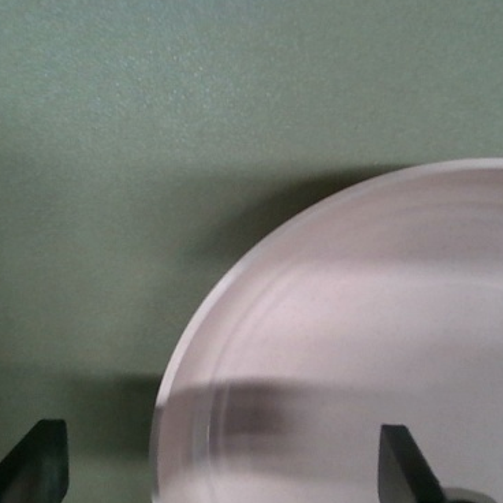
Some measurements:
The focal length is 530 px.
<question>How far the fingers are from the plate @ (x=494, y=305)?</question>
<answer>10.0 centimetres</answer>
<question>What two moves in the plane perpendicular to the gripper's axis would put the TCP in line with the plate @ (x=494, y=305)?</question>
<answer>right by 8.9 centimetres / up by 4.4 centimetres</answer>
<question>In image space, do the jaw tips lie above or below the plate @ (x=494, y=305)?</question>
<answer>below</answer>
